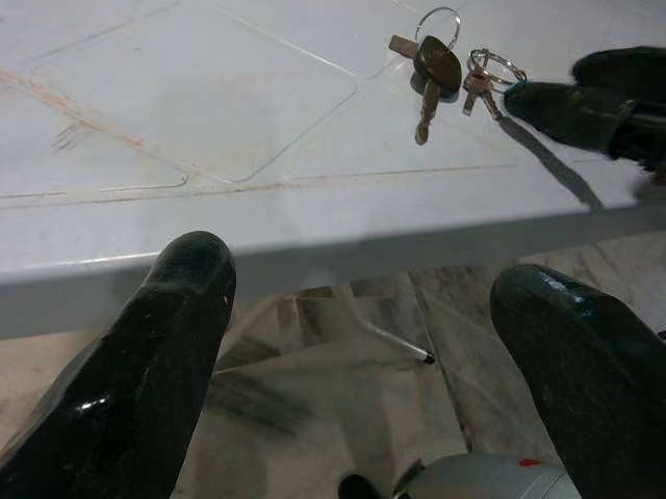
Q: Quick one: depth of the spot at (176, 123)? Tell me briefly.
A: 7.0 in.
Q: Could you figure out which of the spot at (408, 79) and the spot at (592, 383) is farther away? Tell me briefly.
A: The spot at (408, 79), I'd say.
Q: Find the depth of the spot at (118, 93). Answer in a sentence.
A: Its depth is about 7.1 in.
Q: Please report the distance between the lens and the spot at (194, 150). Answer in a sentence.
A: I'd say 6.8 in.
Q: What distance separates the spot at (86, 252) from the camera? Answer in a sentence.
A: That's 5.4 in.
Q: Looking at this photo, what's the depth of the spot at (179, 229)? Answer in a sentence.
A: Its depth is about 5.9 in.
